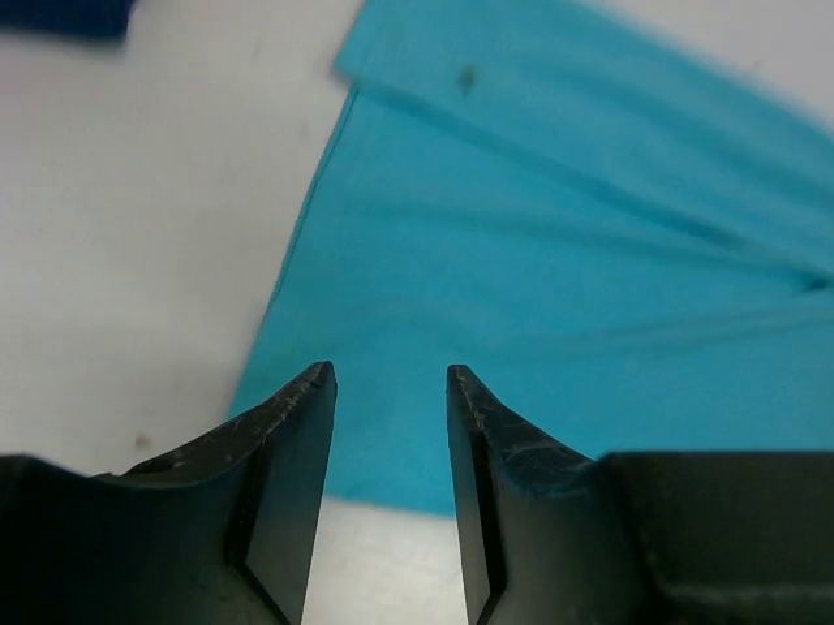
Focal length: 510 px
Should the jaws be shifted right to match up with the teal cloth near (557, 207)? Answer yes or no.
Answer:
yes
How far back from the lens is the teal cloth near (557, 207)?
Answer:
I'd say 28.4 cm.
